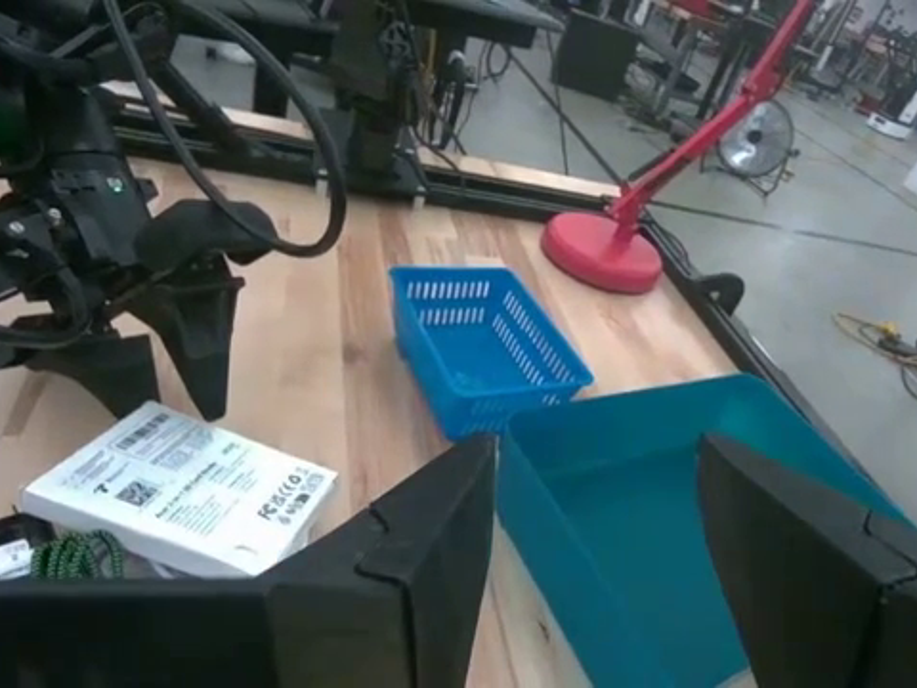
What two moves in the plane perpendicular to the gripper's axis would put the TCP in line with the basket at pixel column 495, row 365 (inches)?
Left: 1.9 inches / down: 5.7 inches.
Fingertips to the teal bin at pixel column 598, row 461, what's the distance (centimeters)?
36.5 centimeters.
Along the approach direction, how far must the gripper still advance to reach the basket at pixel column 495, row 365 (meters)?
0.396 meters.
